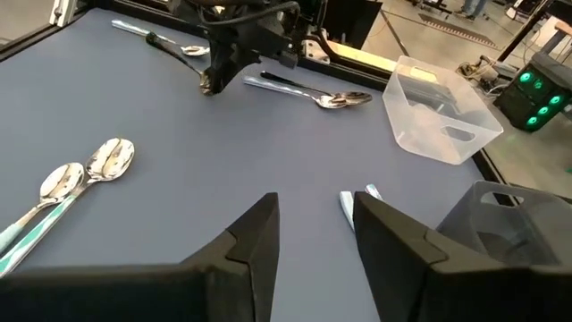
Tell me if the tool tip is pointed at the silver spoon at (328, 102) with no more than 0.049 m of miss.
no
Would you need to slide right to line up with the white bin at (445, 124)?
yes
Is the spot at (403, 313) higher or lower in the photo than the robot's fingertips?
lower
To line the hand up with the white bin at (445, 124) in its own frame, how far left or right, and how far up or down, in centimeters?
right: 22.7 cm, then down: 4.5 cm
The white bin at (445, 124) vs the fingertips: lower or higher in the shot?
higher
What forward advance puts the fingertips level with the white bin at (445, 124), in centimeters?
32.7 cm
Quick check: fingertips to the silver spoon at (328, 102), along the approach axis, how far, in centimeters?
40.9 cm
